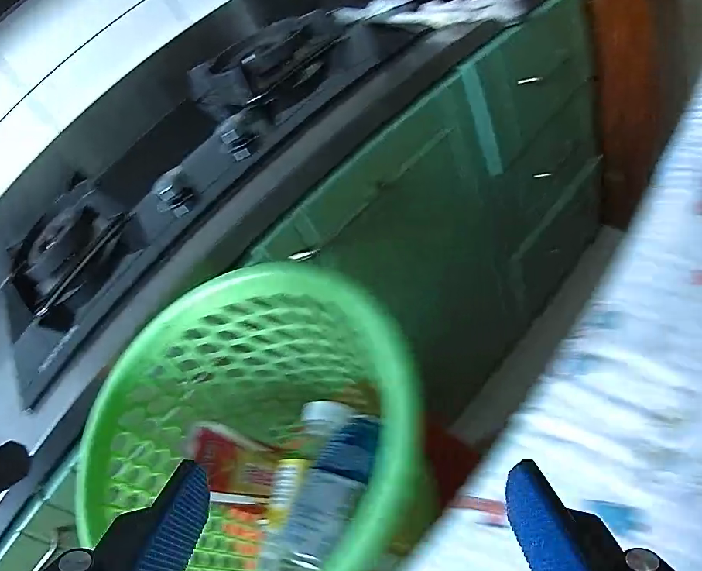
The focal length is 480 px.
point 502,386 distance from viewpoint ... 1.024m
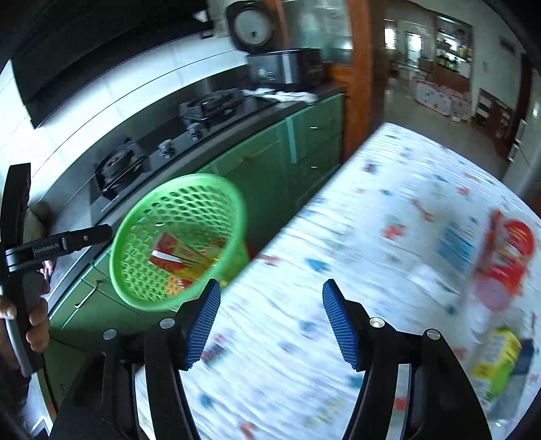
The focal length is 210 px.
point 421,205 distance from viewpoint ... 0.267m
